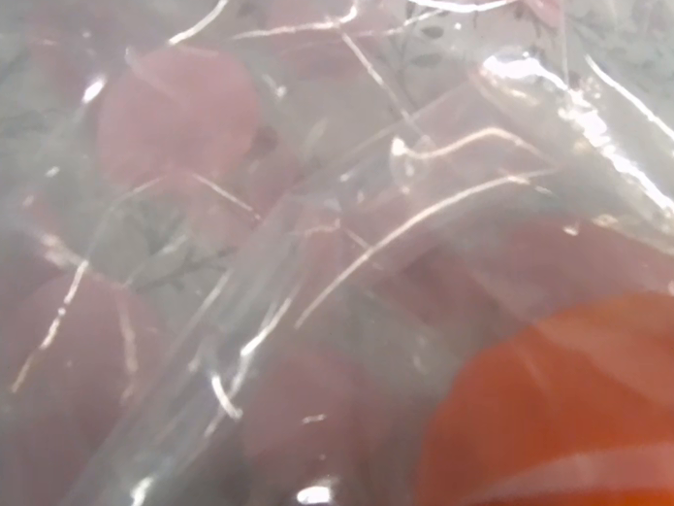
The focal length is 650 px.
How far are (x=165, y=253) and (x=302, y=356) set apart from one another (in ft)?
0.102

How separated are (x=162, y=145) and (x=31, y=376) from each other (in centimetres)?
4.5

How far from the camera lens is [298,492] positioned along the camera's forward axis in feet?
0.391

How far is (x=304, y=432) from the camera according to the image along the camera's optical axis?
0.122 meters

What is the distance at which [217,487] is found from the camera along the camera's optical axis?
0.383 feet

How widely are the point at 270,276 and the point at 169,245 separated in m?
0.019

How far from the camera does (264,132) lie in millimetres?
131

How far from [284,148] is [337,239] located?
0.020m

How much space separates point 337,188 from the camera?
13.1 cm

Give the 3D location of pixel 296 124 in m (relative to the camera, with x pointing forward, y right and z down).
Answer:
(0.132, -0.008, -0.024)

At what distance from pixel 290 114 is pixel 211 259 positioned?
0.105 ft

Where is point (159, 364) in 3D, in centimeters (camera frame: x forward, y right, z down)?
(11.9, -3.1, 1.9)

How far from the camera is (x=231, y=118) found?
13.0cm

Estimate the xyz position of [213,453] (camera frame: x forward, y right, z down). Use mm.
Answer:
(118, -21, 33)

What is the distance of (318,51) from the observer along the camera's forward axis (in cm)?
13.6

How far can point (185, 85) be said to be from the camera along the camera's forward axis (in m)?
0.130

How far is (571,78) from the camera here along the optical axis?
0.147 meters
